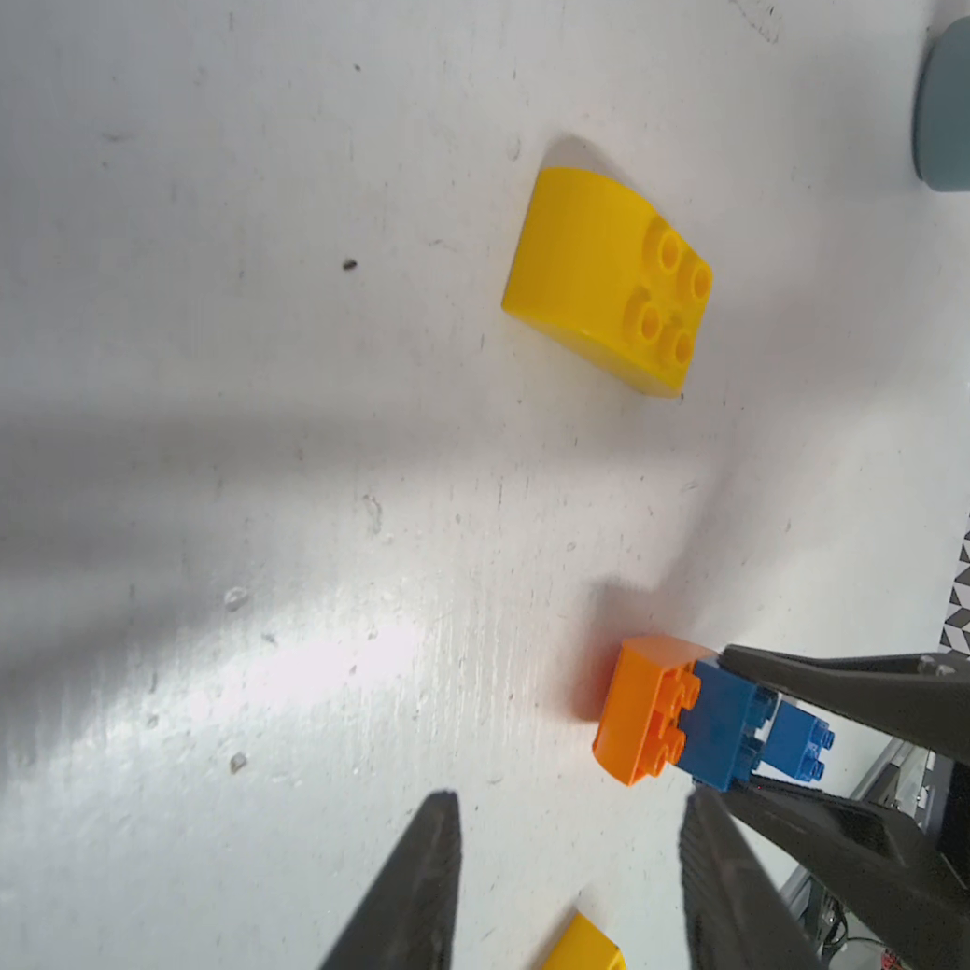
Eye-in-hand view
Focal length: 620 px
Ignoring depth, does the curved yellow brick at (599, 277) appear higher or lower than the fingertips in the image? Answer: higher
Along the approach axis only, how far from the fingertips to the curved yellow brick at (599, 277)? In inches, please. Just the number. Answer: 3
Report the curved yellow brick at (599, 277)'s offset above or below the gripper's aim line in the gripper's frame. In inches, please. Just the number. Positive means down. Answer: -2
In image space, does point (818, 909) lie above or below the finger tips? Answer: below
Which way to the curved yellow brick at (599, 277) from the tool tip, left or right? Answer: right
